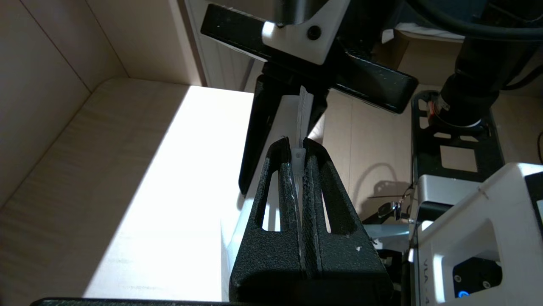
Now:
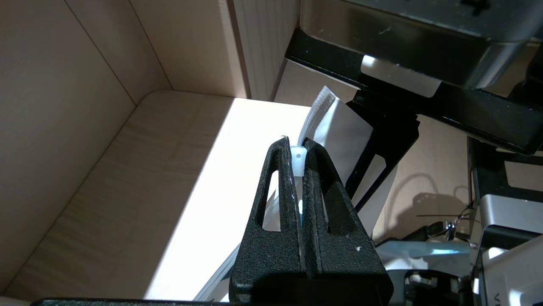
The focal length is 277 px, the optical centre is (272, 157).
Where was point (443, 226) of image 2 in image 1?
[391, 206]
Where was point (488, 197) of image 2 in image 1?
[424, 177]
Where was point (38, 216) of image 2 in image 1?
out of view
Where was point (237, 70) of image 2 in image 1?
[190, 58]
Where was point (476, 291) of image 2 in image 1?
[411, 260]
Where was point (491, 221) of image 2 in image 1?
[425, 198]
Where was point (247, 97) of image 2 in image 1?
[203, 84]
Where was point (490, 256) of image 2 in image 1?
[422, 228]
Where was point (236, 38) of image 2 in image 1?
[187, 26]
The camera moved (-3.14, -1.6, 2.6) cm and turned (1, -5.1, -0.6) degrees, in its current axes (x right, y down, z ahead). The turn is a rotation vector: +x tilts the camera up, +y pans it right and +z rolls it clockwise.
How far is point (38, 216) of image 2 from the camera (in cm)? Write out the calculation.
Match in image 1: out of view, so can't triangulate
Depth by eye ≈ 30.4 cm
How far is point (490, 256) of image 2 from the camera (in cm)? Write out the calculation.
Match in image 1: (422, 228)
Lens distortion: small
Without the rotation = (422, 228) rotated by (-1, 5.1, 0.6) degrees = (456, 239)
Disparity in x = 456 - 490 = -34 px
Pixels from centre = 456 - 272 = 184 px
Depth = (focal length × move right - pixels from centre × move ahead) / disparity = (277 × (-3.14) - 184 × 2.6) / (-34) = (-869.78 - 478.4) / (-34) = -1348.18 / (-34) = 39.7 cm
